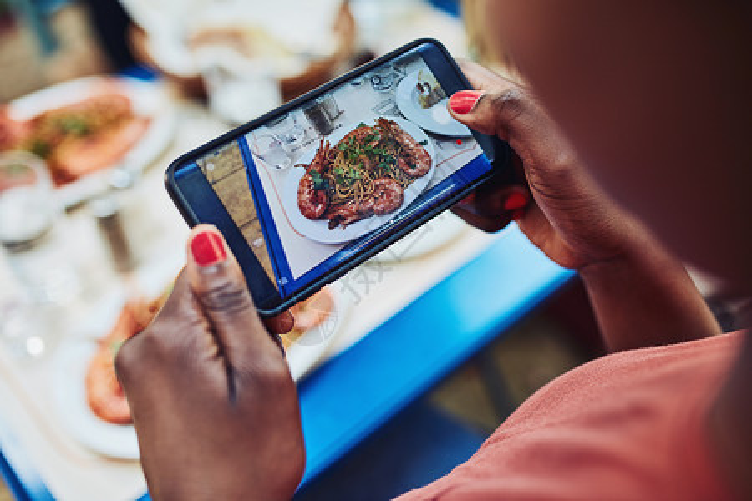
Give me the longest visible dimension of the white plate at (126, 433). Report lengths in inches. 10.6 inches.
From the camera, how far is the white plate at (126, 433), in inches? 28.2 inches.
